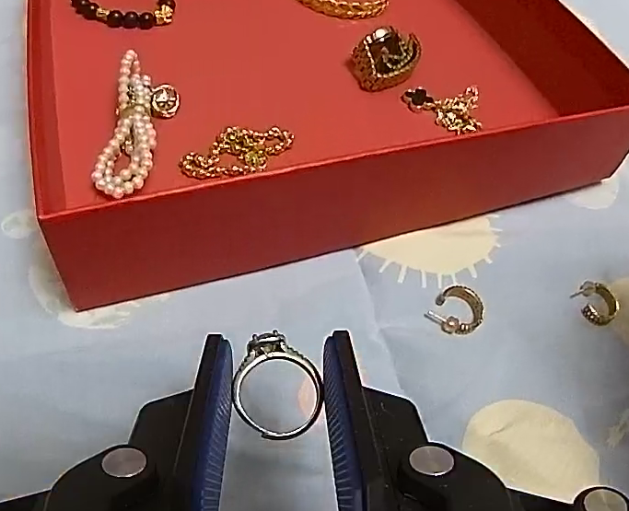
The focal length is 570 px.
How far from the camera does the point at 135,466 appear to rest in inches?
2.95

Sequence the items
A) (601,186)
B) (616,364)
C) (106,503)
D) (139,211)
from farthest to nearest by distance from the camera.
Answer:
(601,186) → (616,364) → (139,211) → (106,503)

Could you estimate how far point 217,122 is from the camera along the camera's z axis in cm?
23.1

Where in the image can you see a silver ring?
[275,396]

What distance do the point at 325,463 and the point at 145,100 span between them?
15.0 cm

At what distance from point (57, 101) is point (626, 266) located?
0.26 metres

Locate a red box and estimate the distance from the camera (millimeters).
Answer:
(335, 230), 189 millimeters

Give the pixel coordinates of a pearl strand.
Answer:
(128, 129)

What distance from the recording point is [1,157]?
200 millimetres

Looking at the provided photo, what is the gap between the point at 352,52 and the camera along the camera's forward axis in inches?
10.71

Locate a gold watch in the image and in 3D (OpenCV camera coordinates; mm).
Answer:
(386, 60), at (34, -90, 254)

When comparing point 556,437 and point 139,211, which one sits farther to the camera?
point 556,437

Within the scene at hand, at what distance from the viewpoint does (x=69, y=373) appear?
16.0 cm

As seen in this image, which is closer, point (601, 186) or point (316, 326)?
point (316, 326)

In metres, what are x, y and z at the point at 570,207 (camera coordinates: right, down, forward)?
(0.115, -0.020, 0.238)

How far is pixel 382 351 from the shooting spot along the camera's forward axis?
0.18 meters

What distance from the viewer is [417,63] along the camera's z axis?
0.28 meters

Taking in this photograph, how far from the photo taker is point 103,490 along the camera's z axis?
0.226ft

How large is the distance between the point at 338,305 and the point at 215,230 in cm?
5.1

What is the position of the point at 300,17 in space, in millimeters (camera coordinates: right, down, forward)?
(-6, -125, 284)

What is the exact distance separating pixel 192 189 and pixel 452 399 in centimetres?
10.5
